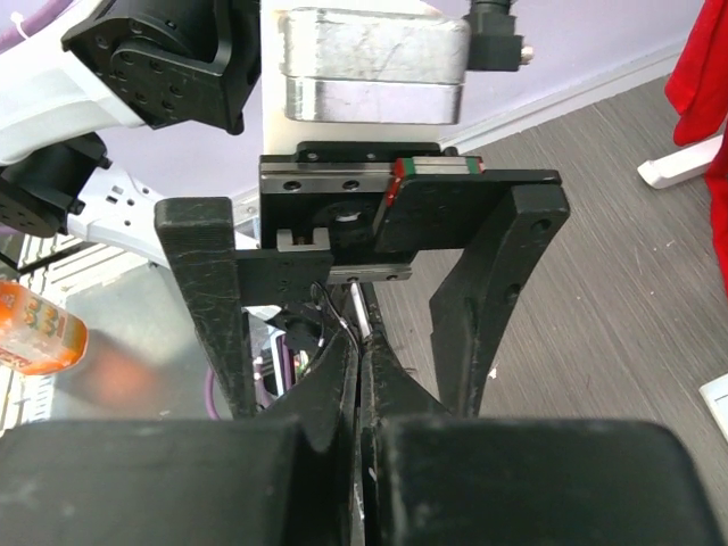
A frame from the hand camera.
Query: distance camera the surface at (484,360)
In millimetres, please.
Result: roughly 203 millimetres
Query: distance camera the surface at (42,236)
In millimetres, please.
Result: roughly 410 millimetres
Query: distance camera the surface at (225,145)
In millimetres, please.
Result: roughly 707 millimetres
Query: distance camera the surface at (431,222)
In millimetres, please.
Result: roughly 183 millimetres
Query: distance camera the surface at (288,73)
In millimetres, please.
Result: roughly 110 millimetres
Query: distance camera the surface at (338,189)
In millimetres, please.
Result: roughly 167 millimetres
